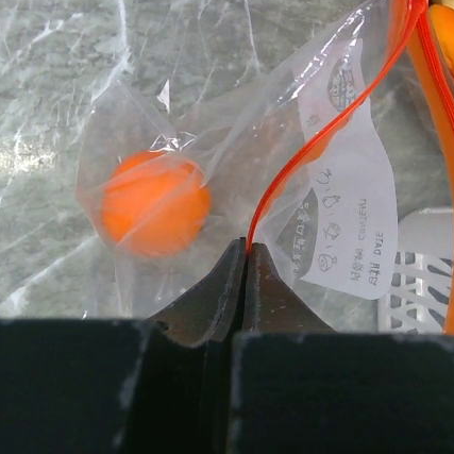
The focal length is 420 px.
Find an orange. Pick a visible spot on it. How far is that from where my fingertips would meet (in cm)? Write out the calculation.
Where the fingertips would meet: at (250, 251), depth: about 14.9 cm
Orange: at (156, 203), depth: about 29.8 cm
Ahead = object depth - fingertip depth = 29.8 - 14.9 = 14.9 cm
Right of the fingertips: about -7.3 cm
Down from the fingertips: about -1.6 cm
Total distance = sqrt(ahead^2 + right^2 + down^2) = sqrt(14.9^2 + (-7.3)^2 + (-1.6)^2) = 16.7 cm
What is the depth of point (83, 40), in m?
0.31
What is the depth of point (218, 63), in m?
0.36
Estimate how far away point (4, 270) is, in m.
0.30
